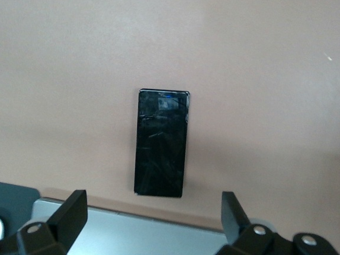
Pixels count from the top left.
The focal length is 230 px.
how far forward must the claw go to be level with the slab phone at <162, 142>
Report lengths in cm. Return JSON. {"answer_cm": 16.5}
